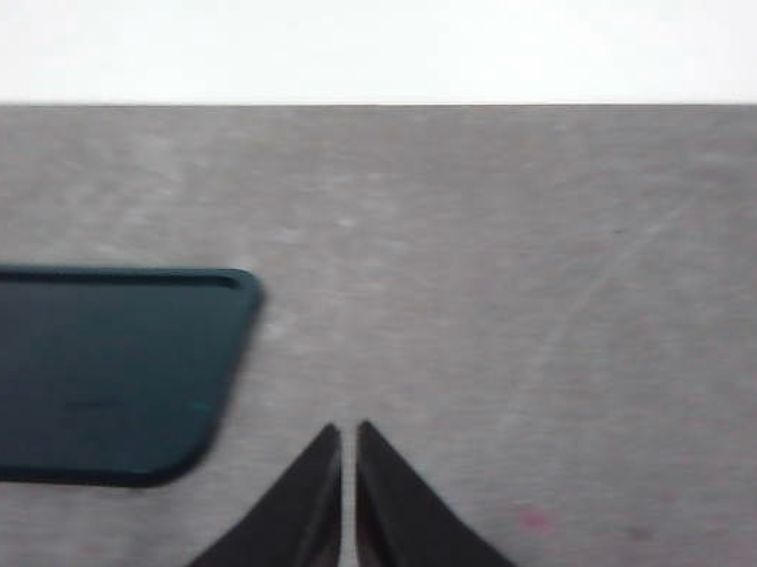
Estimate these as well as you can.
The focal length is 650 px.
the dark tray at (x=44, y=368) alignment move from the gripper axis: 15.3 centimeters to the left and 8.8 centimeters down
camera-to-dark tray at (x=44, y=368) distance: 33.5 centimeters
